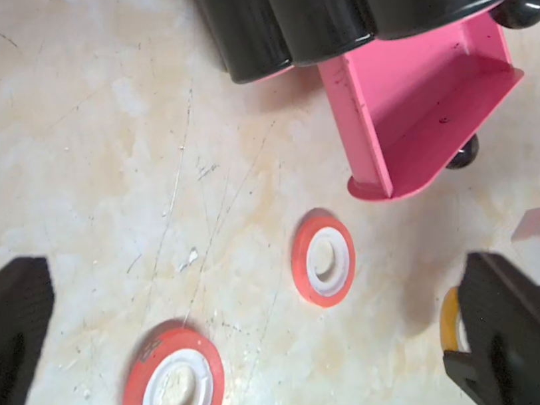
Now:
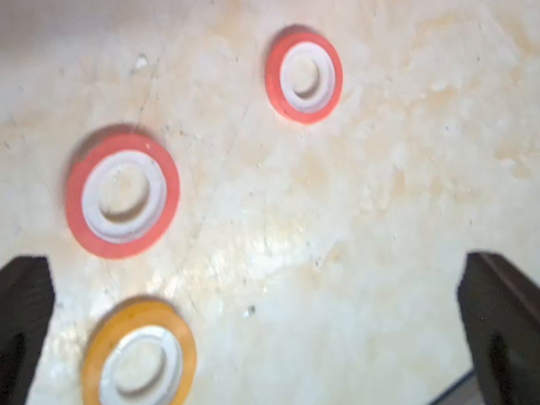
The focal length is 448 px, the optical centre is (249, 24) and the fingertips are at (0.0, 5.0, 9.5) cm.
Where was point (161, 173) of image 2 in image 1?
[208, 370]
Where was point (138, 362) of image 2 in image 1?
out of view
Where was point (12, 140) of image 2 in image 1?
[83, 344]
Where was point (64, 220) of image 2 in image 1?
out of view
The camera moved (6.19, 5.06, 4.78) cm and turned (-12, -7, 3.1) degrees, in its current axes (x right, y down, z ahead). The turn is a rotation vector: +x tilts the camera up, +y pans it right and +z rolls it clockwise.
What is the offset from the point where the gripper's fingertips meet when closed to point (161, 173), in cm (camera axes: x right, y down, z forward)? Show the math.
Same point in image 1: (208, 370)
Lens distortion: small
With the camera's turn undone = (208, 370) rotated by (12, 7, -3.1) degrees = (279, 239)
Shift in x = 279 - 161 = 118 px
Pixels from centre = 279 - 249 = 30 px
Depth = (focal length × move right - pixels from centre × move ahead) / shift = (448 × 6.19 - 30 × 4.78) / 118 = (2773.12 - 143.4) / 118 = 2629.72 / 118 = 22.3 cm
Right of the camera ≈ -4.4 cm
Down from the camera ≈ 7.0 cm
Offset = (right, down, depth) - fingertips = (-4.4, 7.0, 22.3) - (0.0, 5.0, 9.5) = (-4.4, 2.0, 12.8) cm
Is that point where the fingertips would close? no
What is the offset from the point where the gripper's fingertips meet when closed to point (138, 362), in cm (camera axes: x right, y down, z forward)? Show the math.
Same point in image 1: out of view, so can't triangulate
Estimated depth ≈ 22.0 cm
Right of the camera ≈ -5.5 cm
Down from the camera ≈ 15.6 cm
Offset = (right, down, depth) - fingertips = (-5.5, 15.6, 22.0) - (0.0, 5.0, 9.5) = (-5.5, 10.6, 12.5) cm
Is that point where the fingertips would close? no
